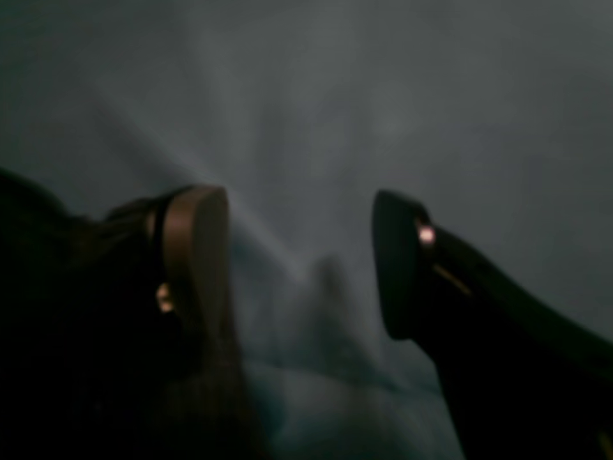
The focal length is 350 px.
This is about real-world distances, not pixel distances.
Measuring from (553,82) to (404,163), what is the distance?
0.059m

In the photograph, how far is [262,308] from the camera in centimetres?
15.8

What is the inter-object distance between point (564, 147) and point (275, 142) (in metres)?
0.117

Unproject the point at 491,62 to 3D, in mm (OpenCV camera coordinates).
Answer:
(73, -66, 139)

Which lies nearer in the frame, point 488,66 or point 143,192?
point 488,66

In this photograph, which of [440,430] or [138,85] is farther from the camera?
[138,85]

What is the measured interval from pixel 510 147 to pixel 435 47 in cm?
5.5

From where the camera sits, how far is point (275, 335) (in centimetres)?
15.2

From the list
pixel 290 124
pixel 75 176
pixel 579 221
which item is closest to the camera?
pixel 579 221

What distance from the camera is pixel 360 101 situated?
0.158 meters

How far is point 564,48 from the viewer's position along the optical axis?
0.426 feet

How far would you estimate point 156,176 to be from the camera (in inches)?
8.17

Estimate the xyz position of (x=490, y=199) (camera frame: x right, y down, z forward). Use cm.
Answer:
(6.6, -1.1, 12.8)

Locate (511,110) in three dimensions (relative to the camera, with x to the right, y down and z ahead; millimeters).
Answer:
(76, -44, 132)

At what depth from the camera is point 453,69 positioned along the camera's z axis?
0.473 feet

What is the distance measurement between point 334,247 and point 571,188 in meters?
0.085

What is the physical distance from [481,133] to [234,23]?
0.152m

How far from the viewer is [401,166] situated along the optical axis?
0.143 m

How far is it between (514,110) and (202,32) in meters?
0.181

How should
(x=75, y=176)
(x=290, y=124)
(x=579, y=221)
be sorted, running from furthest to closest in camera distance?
1. (x=75, y=176)
2. (x=290, y=124)
3. (x=579, y=221)

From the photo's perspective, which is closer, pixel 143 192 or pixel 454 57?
pixel 454 57

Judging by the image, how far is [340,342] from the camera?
5.50 inches

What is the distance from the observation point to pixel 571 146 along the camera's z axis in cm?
12.2
